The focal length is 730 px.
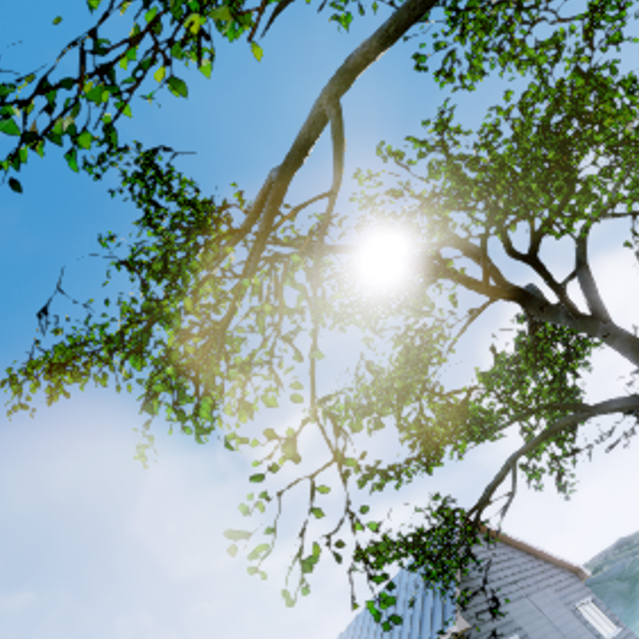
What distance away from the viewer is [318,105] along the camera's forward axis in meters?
11.9

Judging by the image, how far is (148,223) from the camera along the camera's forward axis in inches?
591

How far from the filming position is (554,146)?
1307 cm

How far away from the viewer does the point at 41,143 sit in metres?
7.45

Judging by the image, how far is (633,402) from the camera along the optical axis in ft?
45.3

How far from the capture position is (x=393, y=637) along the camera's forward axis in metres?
19.5

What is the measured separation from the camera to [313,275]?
35.8ft

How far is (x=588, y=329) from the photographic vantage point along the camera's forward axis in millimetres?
14236
